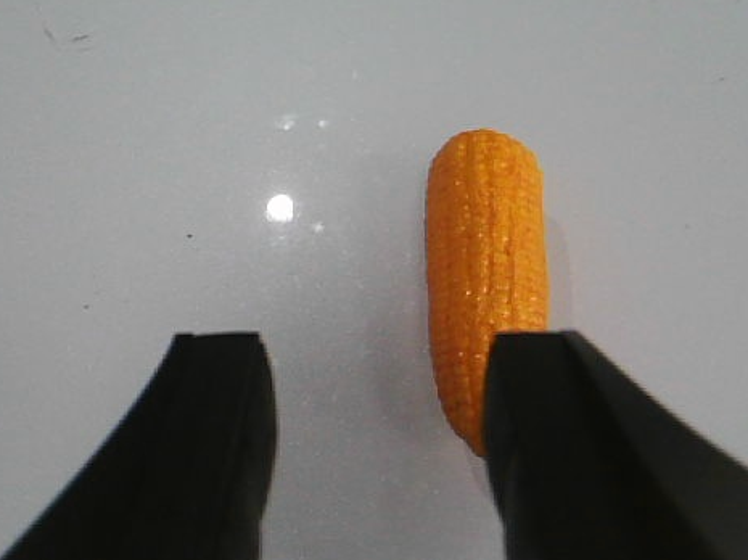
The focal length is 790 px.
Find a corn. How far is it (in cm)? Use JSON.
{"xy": [486, 238], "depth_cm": 31.5}
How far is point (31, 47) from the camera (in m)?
0.466
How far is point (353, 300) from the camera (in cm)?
35.6
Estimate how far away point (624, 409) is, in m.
0.091
